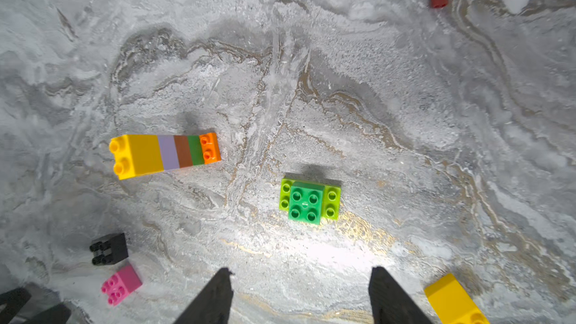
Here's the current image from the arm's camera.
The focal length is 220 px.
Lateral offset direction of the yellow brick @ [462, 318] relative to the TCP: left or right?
Right.
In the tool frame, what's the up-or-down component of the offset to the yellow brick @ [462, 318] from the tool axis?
Down 11.5 cm.
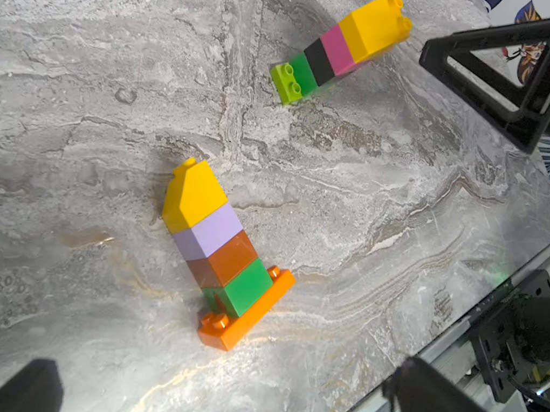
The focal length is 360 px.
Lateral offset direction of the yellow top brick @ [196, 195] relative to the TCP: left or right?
Left.
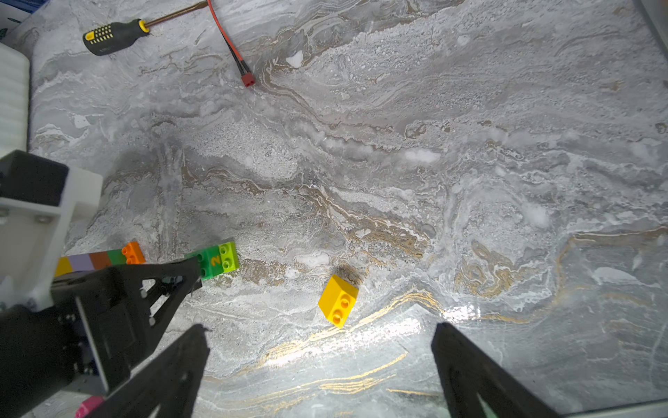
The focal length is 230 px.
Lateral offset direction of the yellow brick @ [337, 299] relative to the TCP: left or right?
Right.
